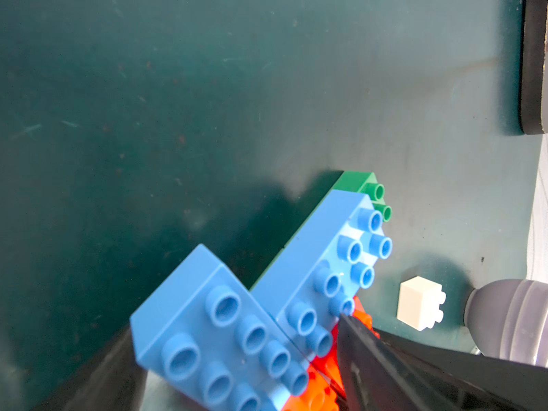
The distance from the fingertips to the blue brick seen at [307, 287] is 31 millimeters.
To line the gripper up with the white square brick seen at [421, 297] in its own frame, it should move 144 millimeters right and 64 millimeters down.
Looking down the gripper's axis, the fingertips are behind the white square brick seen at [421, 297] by 72 millimeters.
